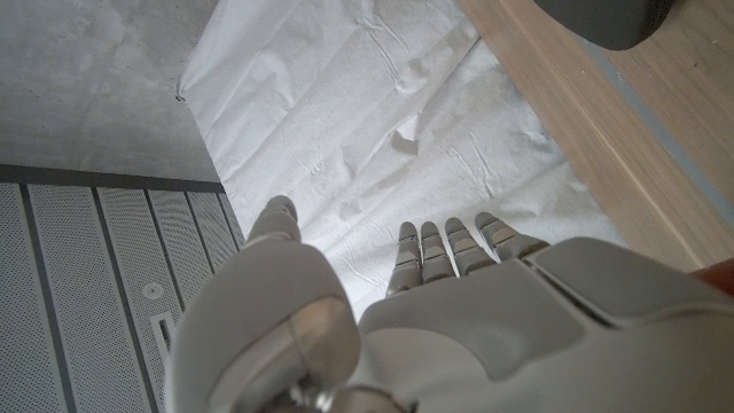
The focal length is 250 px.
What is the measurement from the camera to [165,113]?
116.2 cm

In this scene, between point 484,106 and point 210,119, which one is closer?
point 484,106

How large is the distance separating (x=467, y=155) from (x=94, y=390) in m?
1.460

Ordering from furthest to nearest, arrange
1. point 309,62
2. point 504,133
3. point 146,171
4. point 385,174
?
1. point 146,171
2. point 309,62
3. point 385,174
4. point 504,133

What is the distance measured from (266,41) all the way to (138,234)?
1113 millimetres

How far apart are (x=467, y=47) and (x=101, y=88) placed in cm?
128.9

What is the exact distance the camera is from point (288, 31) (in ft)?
2.556

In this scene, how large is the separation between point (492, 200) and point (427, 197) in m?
0.142

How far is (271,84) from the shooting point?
819 millimetres

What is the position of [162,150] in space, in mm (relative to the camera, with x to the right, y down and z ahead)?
(-1083, -330, 1333)

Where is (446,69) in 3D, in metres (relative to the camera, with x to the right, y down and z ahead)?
(0.177, -0.311, 0.573)

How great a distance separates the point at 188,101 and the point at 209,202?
80.7 centimetres

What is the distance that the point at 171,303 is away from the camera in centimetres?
125.2

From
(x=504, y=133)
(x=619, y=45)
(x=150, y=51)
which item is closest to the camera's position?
(x=619, y=45)

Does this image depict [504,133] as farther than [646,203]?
Yes

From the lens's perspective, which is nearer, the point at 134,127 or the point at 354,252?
the point at 354,252

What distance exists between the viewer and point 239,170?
893mm

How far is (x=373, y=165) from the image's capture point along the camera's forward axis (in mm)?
650

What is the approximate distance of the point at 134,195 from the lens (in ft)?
4.386

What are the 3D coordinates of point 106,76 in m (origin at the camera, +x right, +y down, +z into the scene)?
(-0.959, -0.481, 0.928)

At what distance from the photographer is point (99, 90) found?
954 millimetres

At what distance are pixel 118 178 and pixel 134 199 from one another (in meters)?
0.117

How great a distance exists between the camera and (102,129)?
1.083 metres
